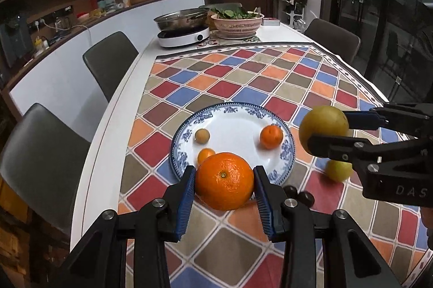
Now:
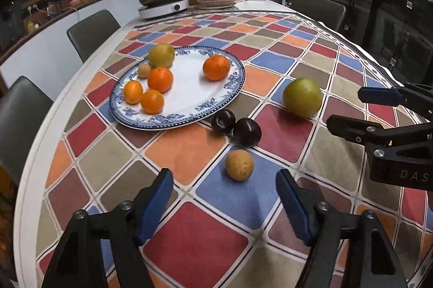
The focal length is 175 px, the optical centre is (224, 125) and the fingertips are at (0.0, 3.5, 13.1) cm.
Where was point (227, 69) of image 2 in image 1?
[281, 139]
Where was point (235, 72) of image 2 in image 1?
[286, 140]
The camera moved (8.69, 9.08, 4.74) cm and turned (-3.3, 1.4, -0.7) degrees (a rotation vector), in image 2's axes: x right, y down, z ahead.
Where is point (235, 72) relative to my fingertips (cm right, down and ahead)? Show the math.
Same point in image 1: (286, 140)
Lens distortion: small
Without the rotation = (286, 140) rotated by (3.3, -1.4, 0.7) degrees = (281, 131)
Shift in y = 131 - 72 = 59 px
Pixels from centre = 131 - 125 = 6 px
Depth = (focal length * move down - pixels from centre * move ahead) / shift = (175 * 9.08 - 6 * 4.74) / 59 = (1589 - 28.44) / 59 = 1560.56 / 59 = 26.5 cm
Right of the camera ≈ 1.7 cm
Down from the camera ≈ -8.3 cm
From the fingertips = (right, down, depth) - fingertips = (1.7, -8.3, 26.5) - (0.0, 3.5, 13.1) = (1.7, -11.8, 13.4) cm
Would the fingertips close on that exact spot? no
